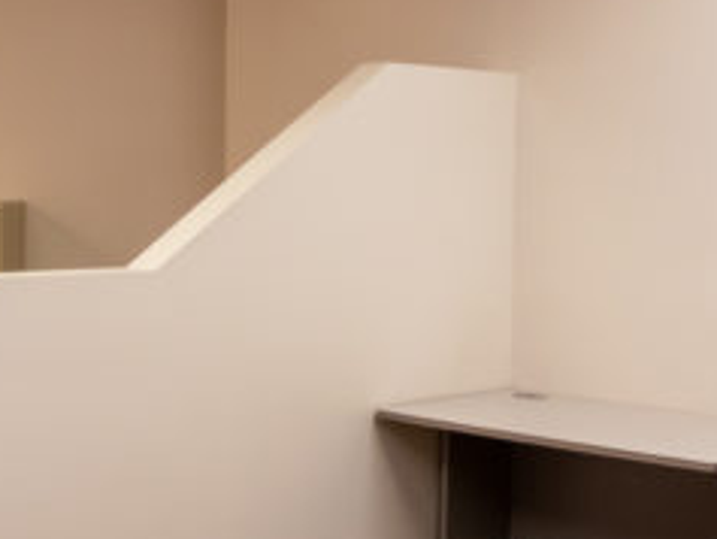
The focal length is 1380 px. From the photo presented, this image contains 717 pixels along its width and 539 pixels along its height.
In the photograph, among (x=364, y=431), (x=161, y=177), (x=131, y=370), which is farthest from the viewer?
(x=161, y=177)

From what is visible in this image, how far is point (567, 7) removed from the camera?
13.2 feet

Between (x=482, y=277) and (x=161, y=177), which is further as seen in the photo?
(x=161, y=177)

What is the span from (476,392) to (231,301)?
0.98m

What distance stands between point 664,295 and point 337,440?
989 millimetres

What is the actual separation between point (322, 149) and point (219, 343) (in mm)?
587

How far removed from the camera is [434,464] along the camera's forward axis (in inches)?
159

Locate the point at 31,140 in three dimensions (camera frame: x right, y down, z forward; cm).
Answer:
(-130, -51, 545)

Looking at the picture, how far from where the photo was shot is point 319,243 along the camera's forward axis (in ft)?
12.0

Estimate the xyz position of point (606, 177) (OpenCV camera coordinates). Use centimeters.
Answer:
(71, -26, 396)

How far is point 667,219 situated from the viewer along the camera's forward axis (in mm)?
3827

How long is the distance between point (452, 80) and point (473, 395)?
918mm

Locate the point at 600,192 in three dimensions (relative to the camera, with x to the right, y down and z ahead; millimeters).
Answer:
(694, -222, 3975)

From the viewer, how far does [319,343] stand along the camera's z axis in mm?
3673

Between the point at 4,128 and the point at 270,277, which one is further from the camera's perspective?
the point at 4,128

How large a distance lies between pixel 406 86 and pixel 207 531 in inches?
52.4

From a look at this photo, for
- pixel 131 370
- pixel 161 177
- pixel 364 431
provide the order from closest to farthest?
pixel 131 370, pixel 364 431, pixel 161 177

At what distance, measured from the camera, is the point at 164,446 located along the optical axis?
333 centimetres

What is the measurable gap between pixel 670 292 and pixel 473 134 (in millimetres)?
725

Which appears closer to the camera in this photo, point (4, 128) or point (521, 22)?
point (521, 22)

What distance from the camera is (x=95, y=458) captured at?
10.5 feet

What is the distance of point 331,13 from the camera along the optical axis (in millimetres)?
4629

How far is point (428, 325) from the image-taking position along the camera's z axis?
3.97m
